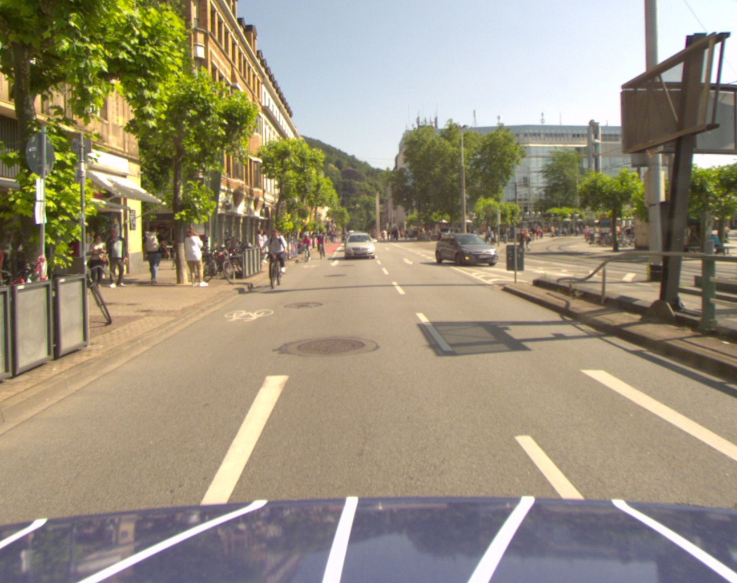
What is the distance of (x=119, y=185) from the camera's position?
55.2 ft

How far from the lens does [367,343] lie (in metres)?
8.77

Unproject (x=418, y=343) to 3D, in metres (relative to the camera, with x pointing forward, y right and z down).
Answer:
(8.85, 0.82, 0.83)

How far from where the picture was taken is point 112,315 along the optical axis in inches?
406

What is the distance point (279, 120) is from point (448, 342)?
4772cm

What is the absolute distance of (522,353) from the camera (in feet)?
27.3

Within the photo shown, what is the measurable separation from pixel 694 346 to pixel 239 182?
3136 cm

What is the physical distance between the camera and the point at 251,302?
13.0 metres

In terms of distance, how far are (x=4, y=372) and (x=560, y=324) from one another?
8.94 m

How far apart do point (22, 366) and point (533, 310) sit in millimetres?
9911

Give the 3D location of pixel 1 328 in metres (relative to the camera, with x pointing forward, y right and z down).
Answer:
(5.19, -3.69, 0.36)

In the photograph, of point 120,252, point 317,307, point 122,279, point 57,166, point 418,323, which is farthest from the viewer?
point 122,279

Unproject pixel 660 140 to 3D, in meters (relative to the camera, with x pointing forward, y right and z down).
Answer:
(9.05, 5.12, -2.66)

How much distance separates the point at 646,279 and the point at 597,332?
4.88ft

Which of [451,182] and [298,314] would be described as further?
[451,182]

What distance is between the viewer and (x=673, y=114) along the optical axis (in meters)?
7.50

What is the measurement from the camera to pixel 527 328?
10.5 meters

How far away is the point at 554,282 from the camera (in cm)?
2026

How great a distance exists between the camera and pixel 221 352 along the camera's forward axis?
302 inches

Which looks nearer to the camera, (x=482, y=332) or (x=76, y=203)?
(x=76, y=203)

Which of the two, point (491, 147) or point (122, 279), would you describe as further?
point (491, 147)

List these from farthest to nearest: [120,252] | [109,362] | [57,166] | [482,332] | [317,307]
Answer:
[120,252] → [317,307] → [482,332] → [57,166] → [109,362]

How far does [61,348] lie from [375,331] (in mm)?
5267
